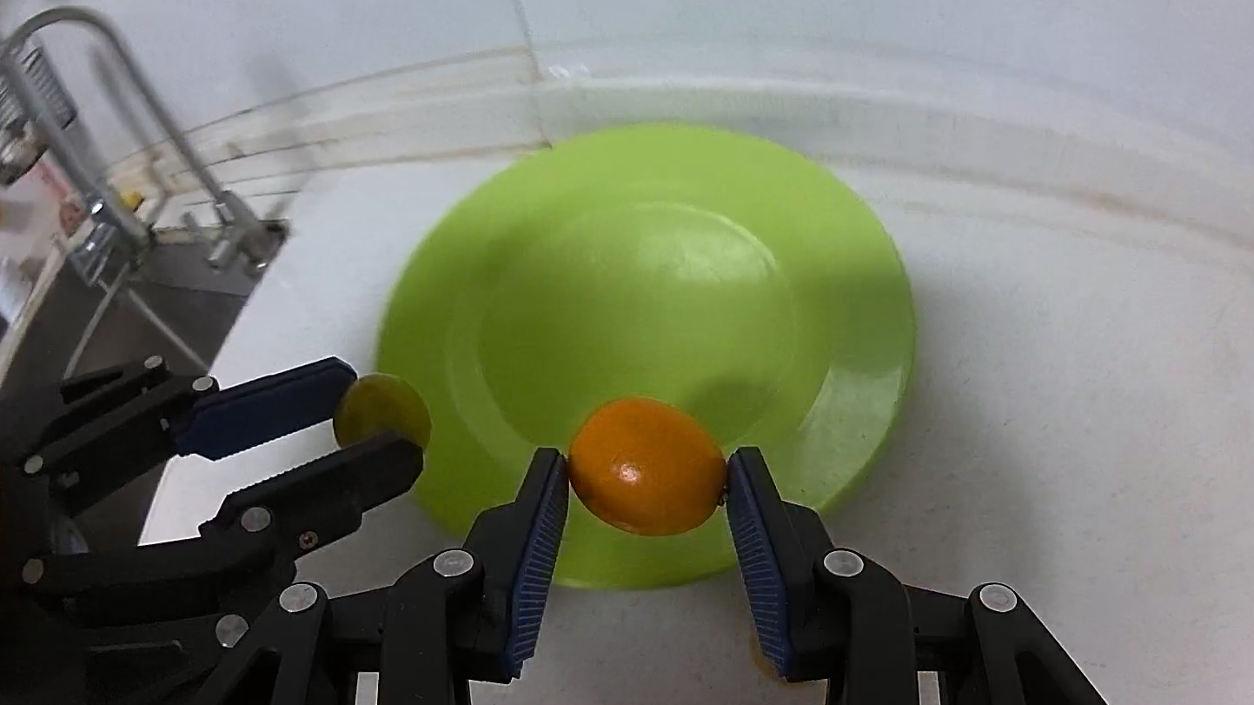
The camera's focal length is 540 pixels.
Estimate depth: the green plate at column 708, row 271. (in mm)
From where the picture was taken, the green plate at column 708, row 271 is about 209 mm away.
Estimate the camera's range to the small orange fruit at column 646, row 467. (in mm)
Relative to the camera, the small orange fruit at column 646, row 467 sits at a depth of 105 mm.
How wide does the small orange fruit at column 646, row 467 measure (mm)?
A grasp on the small orange fruit at column 646, row 467 requires a jaw opening of about 34 mm.
